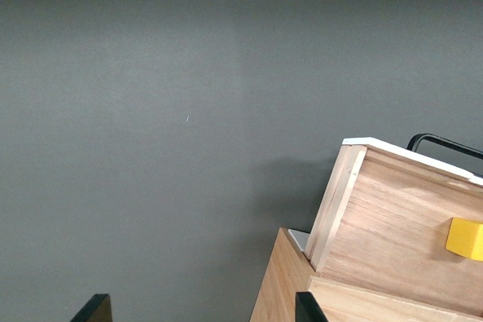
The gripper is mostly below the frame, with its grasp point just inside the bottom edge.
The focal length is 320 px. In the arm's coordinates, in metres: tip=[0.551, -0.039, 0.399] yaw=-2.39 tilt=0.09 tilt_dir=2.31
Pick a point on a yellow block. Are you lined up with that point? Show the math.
Yellow block: pixel (465, 233)
Where the gripper would land: (219, 188)
Offset right in the image ~ 0.349 m
Offset up in the image ~ -0.047 m
Image right, in the arm's axes = (cos(yaw), sin(yaw)) = (cos(-2.39), sin(-2.39)) = (-0.731, -0.683)
Image up, in the arm's axes = (-sin(yaw), cos(yaw)) = (0.683, -0.731)
Move = offset right * image right + offset up * image up = 0.349 * (-0.731, -0.683) + (-0.047) * (0.683, -0.731) = (-0.287, -0.204) m
Target = tip + move = (0.551, -0.039) + (-0.287, -0.204) = (0.264, -0.243) m
Distance to move = sqrt((-0.287)**2 + (-0.204)**2) = 0.352 m
Lined up (within 0.02 m)? 0.352 >= 0.02, so no
